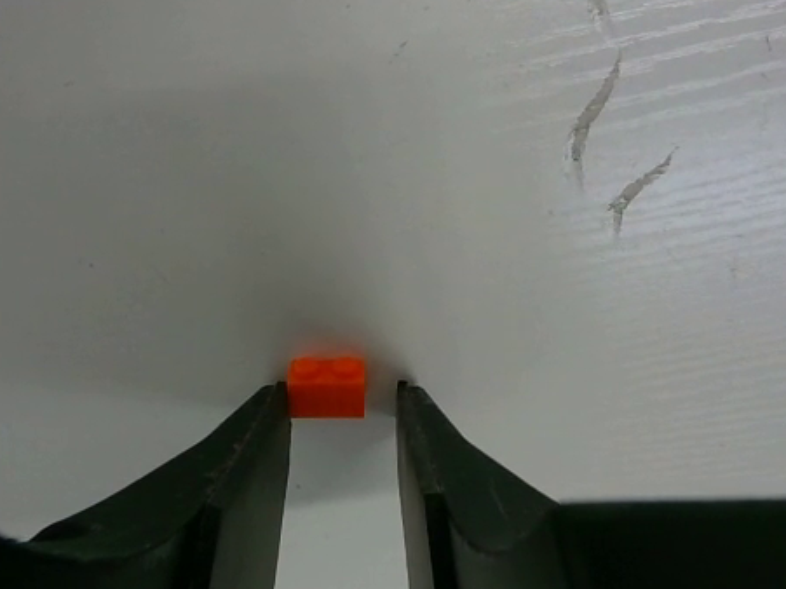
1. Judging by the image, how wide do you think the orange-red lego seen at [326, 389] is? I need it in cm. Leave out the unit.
1.6
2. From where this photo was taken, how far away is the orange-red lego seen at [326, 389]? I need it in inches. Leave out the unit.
5.5
